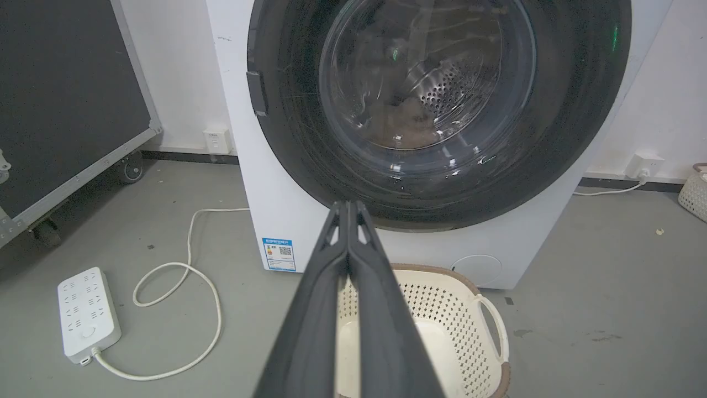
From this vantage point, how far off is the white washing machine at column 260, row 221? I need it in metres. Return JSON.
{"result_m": 0.580}
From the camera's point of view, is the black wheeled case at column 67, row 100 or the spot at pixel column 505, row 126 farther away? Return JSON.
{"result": "black wheeled case at column 67, row 100"}
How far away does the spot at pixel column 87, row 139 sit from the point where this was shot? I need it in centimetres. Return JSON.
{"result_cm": 78.6}
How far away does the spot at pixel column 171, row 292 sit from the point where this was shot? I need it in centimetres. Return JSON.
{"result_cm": 65.6}
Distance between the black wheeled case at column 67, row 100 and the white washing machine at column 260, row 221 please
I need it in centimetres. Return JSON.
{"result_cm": 69.6}
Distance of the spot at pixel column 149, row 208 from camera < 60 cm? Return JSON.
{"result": false}
